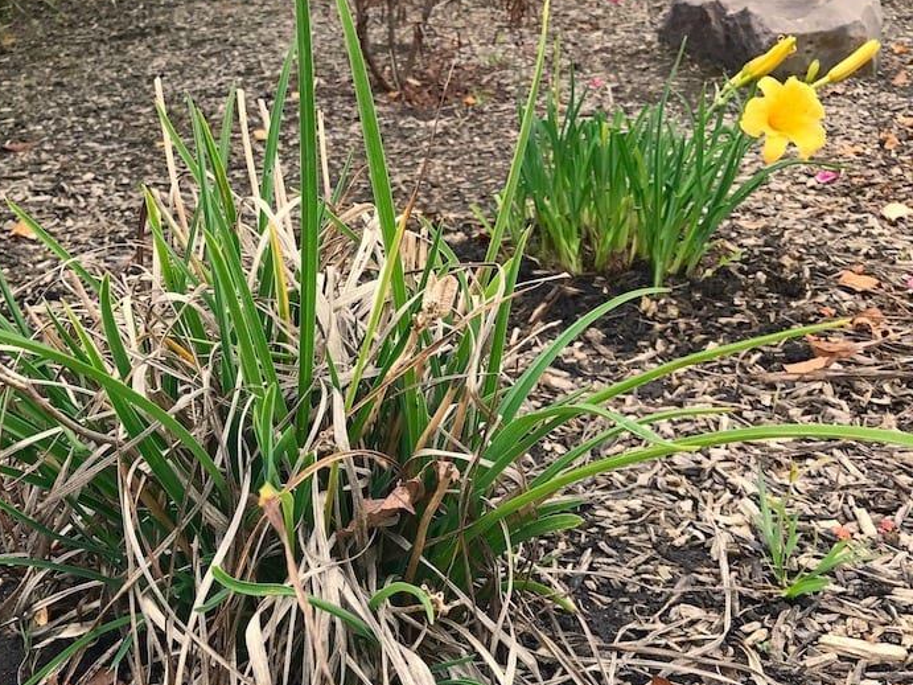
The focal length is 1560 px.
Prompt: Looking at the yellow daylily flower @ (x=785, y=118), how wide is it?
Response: 7 cm

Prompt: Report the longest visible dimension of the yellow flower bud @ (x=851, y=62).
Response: 6 cm

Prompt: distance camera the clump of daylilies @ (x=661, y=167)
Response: 136 cm

